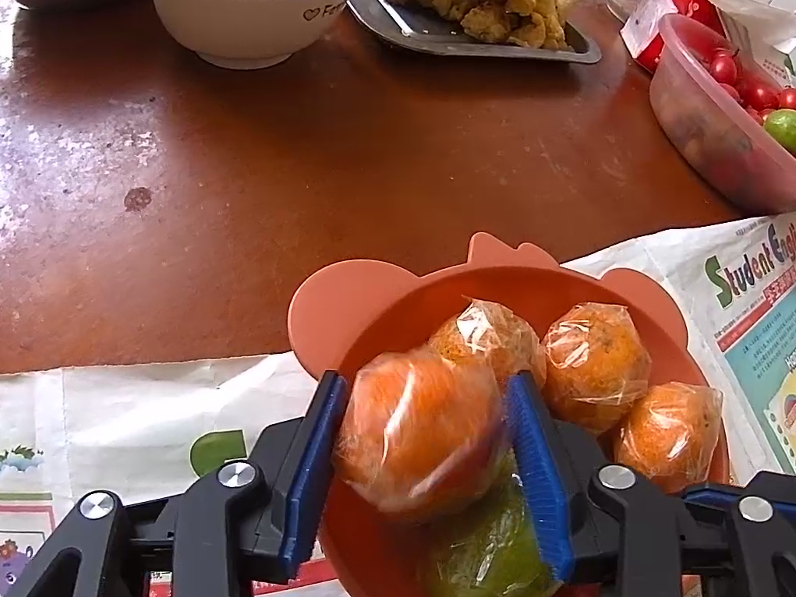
Input: Tearing strips off a print of this image starting at its bottom, which of the wrapped green fruit located at (488,567) or the wrapped orange located at (416,443) is torn away first?
[A] the wrapped orange [B] the wrapped green fruit
Output: B
Input: A caption banner slides in from one edge of the photo. From which edge, top or bottom, must it come to cover the wrapped green fruit located at (488,567) before the wrapped orange located at (416,443)?
[A] top [B] bottom
Output: B
